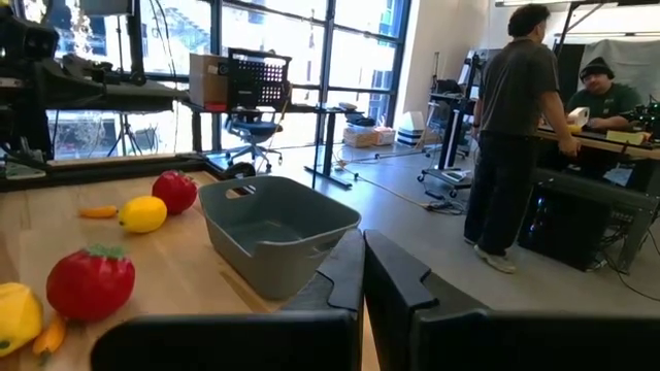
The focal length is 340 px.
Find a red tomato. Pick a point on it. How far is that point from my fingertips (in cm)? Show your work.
Where the fingertips would meet: pixel (368, 242), depth ~ 10.9 cm
Red tomato: pixel (90, 282), depth ~ 28.9 cm
Forward = object depth - fingertip depth = 28.9 - 10.9 = 18.0 cm
Right of the fingertips ~ -22.5 cm
Down from the fingertips ~ 6.6 cm
Straight-line distance = sqrt(forward**2 + right**2 + down**2) = sqrt(18.0**2 + (-22.5)**2 + 6.6**2) = 29.6 cm
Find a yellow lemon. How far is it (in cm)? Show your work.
Position in the image: (142, 212)
Edge pixels: (142, 197), (142, 232)
Size in pixels = 232 - 197 = 35 px
Actual size ~ 4.9 cm
Depth = focal length * actual size / size in pixels = 340 * 4.9 / 35 = 47.6 cm
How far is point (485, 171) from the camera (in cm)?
218.5
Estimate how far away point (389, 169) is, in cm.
442.5
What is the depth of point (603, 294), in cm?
213.5
